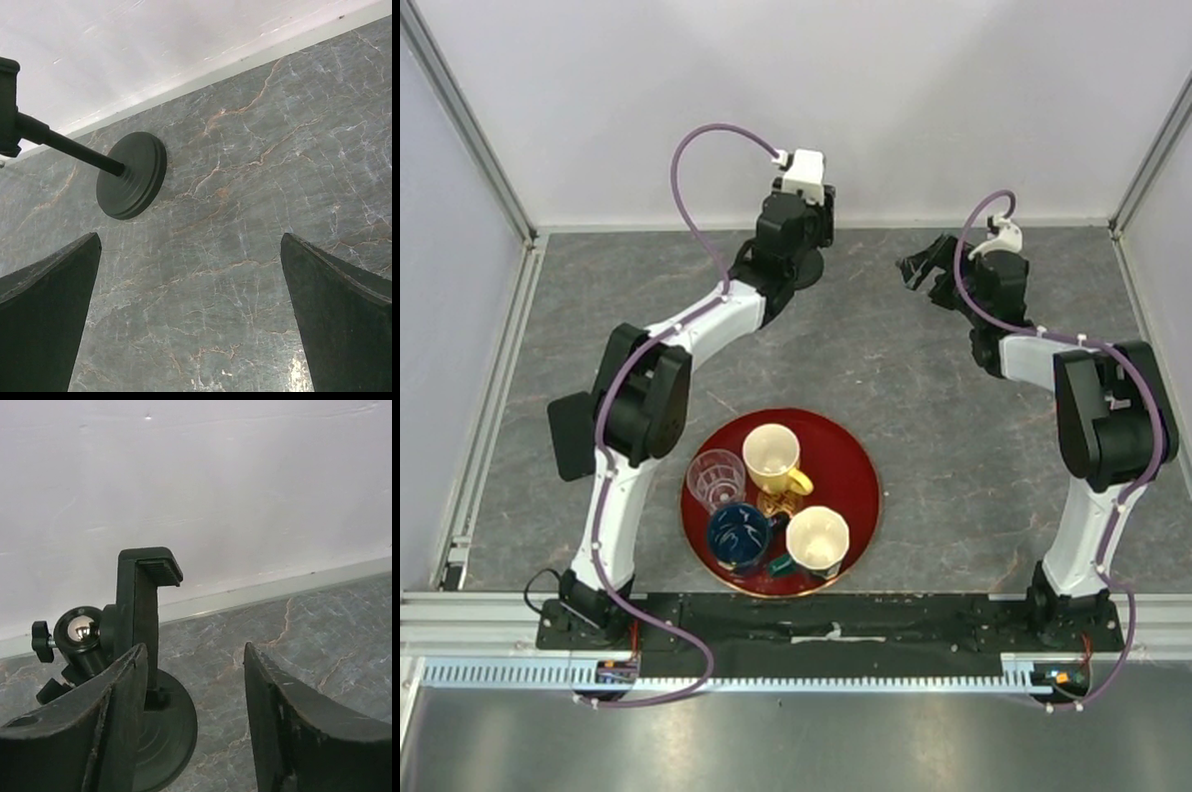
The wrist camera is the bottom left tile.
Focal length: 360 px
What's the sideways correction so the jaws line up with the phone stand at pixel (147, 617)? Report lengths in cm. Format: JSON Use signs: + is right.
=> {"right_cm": -2.2}
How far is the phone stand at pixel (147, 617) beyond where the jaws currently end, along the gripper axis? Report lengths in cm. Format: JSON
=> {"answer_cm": 2.3}
